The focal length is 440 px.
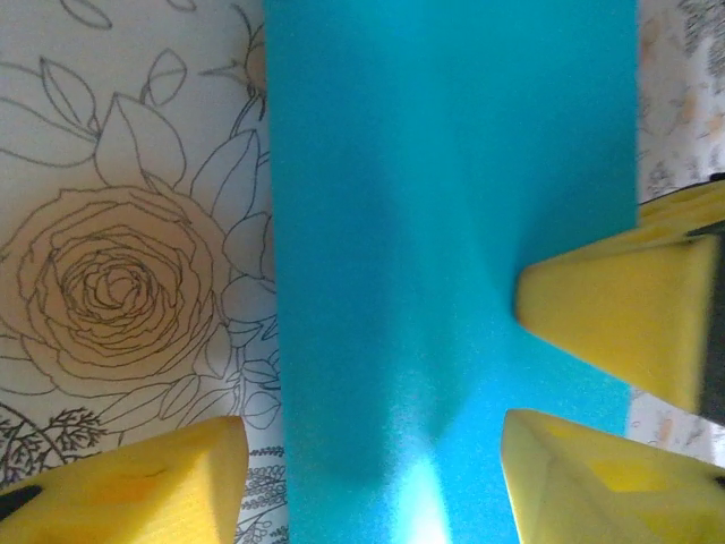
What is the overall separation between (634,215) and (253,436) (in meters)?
0.113

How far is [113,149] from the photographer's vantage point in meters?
0.079

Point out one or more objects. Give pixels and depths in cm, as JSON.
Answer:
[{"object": "paper", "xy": [442, 170], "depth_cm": 9.9}]

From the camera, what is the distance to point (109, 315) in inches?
3.30

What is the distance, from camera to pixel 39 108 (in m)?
0.072

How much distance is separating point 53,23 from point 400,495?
4.52 inches

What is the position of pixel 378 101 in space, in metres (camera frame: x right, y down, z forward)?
(0.003, -0.036, 0.092)

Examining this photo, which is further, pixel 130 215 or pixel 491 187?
pixel 491 187

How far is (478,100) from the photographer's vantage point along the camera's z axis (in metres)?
0.100

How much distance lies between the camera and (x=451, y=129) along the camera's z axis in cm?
9.8

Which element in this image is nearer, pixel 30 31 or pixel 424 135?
pixel 30 31

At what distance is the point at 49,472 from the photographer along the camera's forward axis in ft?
0.226

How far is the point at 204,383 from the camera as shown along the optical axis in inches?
3.78

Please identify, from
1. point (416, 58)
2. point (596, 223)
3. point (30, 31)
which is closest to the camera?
point (30, 31)

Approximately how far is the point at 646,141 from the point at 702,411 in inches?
4.91

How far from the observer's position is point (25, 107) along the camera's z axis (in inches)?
2.82

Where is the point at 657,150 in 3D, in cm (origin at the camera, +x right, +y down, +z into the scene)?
(11.8, -5.0, 17.7)
